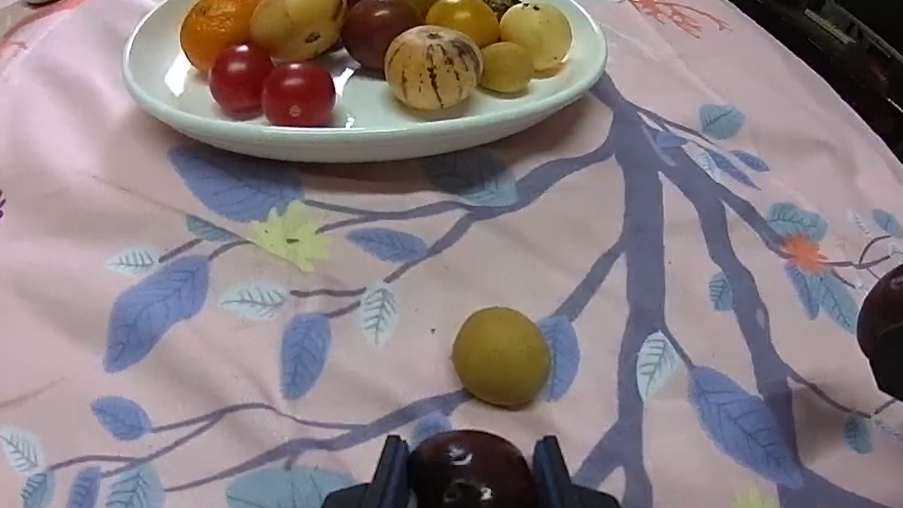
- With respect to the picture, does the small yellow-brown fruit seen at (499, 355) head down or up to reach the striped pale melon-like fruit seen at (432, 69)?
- up
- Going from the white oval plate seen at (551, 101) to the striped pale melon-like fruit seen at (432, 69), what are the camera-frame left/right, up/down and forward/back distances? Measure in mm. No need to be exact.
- 47 millimeters left; 16 millimeters up; 5 millimeters forward
